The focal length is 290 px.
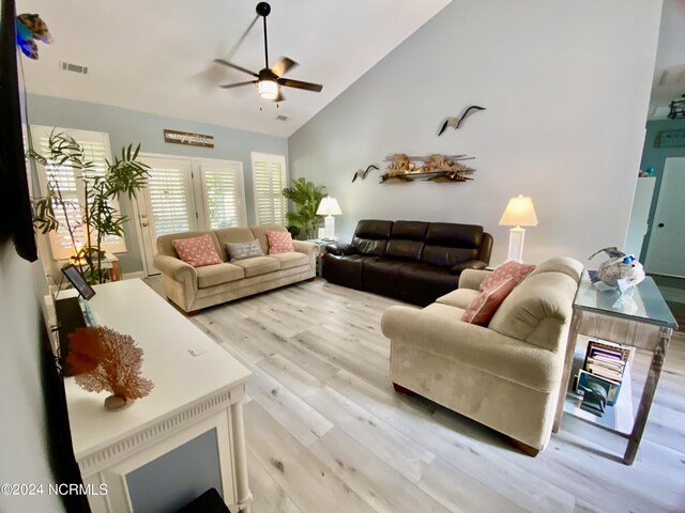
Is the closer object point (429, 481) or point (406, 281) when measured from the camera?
point (429, 481)

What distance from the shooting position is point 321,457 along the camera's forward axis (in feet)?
4.95

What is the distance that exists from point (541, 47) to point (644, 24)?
2.67ft

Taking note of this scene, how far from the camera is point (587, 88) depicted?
9.92 ft

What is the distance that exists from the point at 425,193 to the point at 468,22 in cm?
213

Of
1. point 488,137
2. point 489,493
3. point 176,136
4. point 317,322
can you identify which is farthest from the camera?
point 176,136

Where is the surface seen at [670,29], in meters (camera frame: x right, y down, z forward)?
(3.24, -2.24, 2.86)

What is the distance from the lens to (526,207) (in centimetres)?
293

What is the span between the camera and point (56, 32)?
2.84m

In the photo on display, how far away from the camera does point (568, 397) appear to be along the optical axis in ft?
5.97

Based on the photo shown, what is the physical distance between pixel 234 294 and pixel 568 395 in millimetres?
3285

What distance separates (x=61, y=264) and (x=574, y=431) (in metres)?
5.53

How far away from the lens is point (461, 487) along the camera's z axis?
1.36 meters

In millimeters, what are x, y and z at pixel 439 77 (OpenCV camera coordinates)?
(1308, -2421, 3916)

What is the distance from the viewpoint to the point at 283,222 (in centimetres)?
645

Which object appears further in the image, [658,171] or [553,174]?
[658,171]

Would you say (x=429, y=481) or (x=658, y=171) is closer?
(x=429, y=481)

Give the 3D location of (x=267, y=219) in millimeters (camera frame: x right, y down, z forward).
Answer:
(-1585, -776, 6090)

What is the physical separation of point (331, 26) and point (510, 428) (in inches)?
171

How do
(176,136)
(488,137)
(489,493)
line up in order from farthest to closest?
(176,136) → (488,137) → (489,493)

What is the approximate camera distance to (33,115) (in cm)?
356

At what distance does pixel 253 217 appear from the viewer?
19.2 ft

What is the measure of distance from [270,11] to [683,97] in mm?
5678
